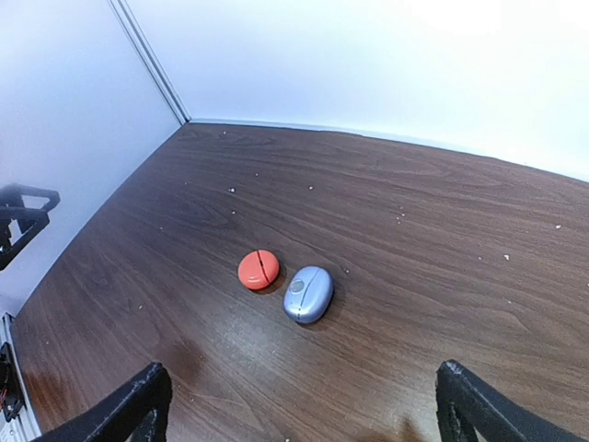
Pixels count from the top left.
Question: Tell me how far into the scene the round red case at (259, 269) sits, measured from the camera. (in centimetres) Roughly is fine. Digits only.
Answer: 36

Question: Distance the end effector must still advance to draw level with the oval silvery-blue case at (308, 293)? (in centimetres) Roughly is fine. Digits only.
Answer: 19

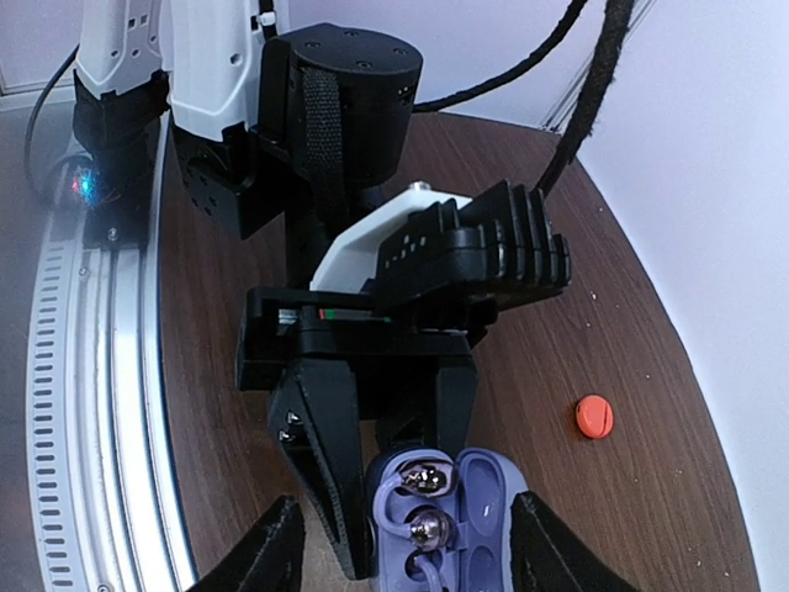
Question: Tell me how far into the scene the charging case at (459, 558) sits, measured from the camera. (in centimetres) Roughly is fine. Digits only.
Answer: 11

